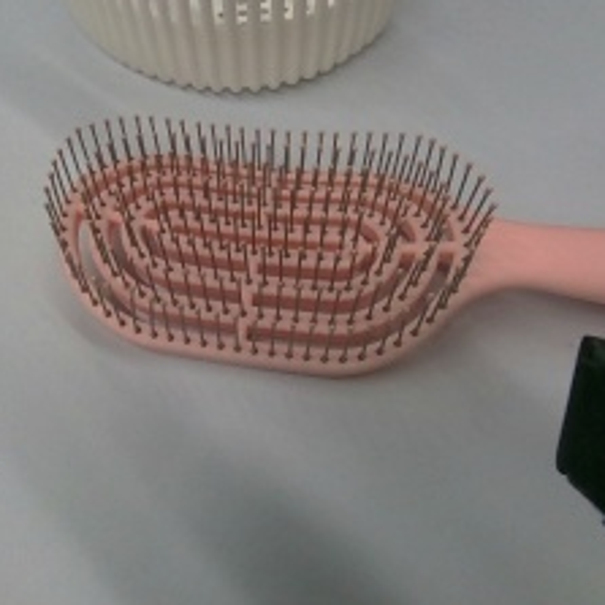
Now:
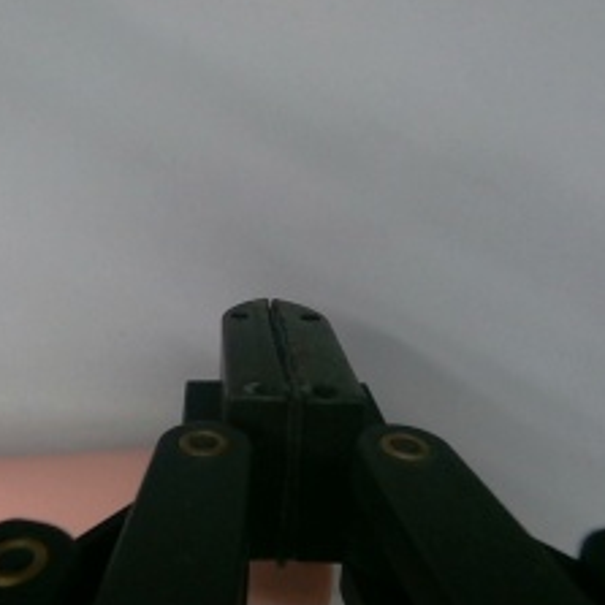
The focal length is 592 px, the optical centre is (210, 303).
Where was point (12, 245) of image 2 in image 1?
[585, 151]
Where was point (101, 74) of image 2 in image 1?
out of view
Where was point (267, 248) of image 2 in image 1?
out of view
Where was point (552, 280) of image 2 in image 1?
out of view
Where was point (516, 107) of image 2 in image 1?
out of view
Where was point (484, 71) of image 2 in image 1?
out of view
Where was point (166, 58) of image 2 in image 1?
out of view
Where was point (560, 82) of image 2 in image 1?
out of view
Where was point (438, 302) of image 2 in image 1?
out of view
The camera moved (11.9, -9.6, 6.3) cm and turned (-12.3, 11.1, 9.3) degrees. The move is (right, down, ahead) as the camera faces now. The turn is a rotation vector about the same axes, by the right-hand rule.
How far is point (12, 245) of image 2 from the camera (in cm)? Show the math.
In image 1: (585, 151)
Lens distortion: small
Without the rotation = (585, 151) rotated by (12.3, -11.1, -9.3) degrees = (427, -23)
Shift in x = 427 − 12 = 415 px
Pixels from centre = 427 − 210 = 217 px
Depth = (focal length × move right − pixels from centre × move ahead) ÷ shift = (592 × 11.9 − 217 × 6.3) ÷ 415 = (7044.8 − 1367.1) ÷ 415 = 5677.7 ÷ 415 = 13.7 cm
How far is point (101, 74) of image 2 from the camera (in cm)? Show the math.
In image 1: out of view, so can't triangulate
Estimated depth ≈ 15.0 cm
